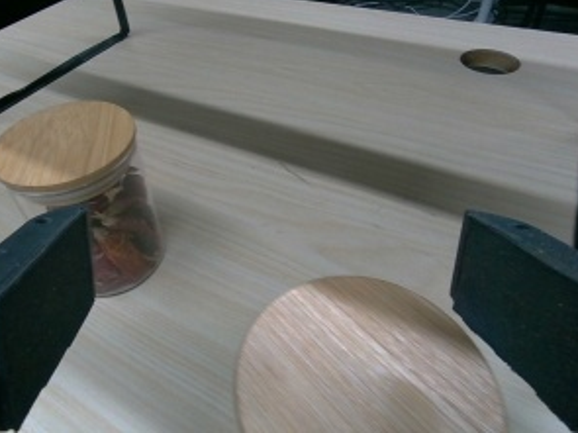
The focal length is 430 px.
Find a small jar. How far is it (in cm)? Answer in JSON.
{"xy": [63, 155], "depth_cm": 18.8}
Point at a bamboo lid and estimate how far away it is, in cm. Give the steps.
Location: (361, 361)
Edges: (240, 354), (481, 354)
Span in pixels = 481 - 240 = 241 px
Real span ≈ 6.4 cm
Distance from the camera = focal length × real span / span in pixels = 430 × 6.4 / 241 = 11.4 cm
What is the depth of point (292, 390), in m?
0.109
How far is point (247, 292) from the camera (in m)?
0.232
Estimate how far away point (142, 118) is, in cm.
36.4
